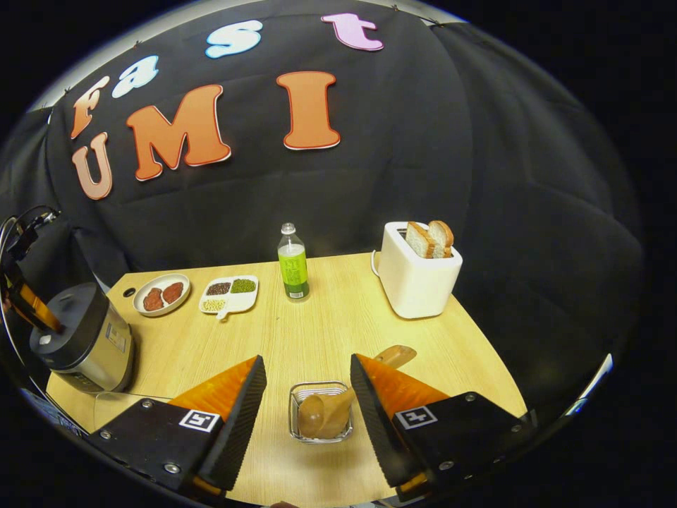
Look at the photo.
Judging by eye, the toaster @ (x=419, y=271) is 387mm from the camera.
Between point (x=246, y=286) and the chopstick holder @ (x=321, y=413), the one that lies farther from the camera is point (x=246, y=286).
Of point (x=419, y=317) and point (x=446, y=258), the shallower in depth is point (x=446, y=258).
From where the picture was taken, the green bottle @ (x=294, y=262) is about 467mm away.
In camera coordinates, point (x=235, y=303) has a depth of 494mm.
Straight-line distance, the toaster @ (x=419, y=271) to the chopstick holder @ (x=321, y=413): 300mm.
The direct distance between the green bottle @ (x=294, y=262) and point (x=446, y=258) works out to 304mm.
Between point (x=221, y=406) and point (x=179, y=128), the object deeper in the scene is point (x=179, y=128).
